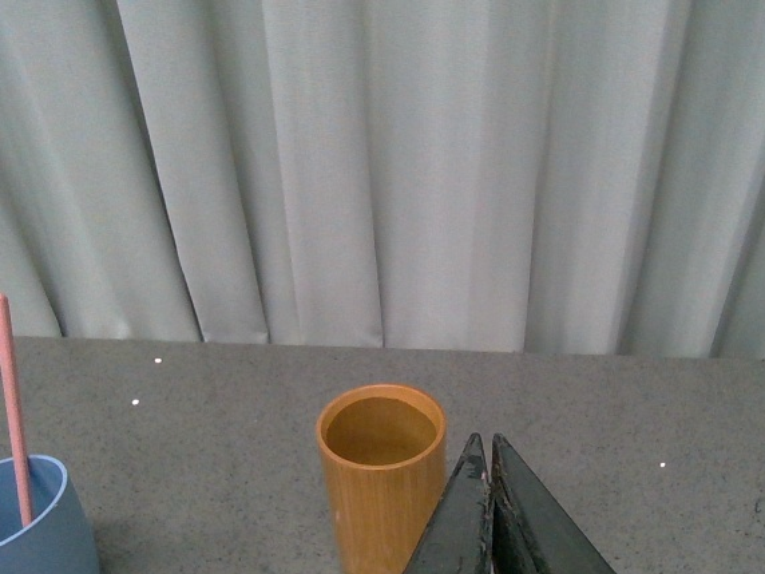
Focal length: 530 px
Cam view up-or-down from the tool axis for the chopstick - down
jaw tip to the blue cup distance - 339 millimeters
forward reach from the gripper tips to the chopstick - 165 millimeters
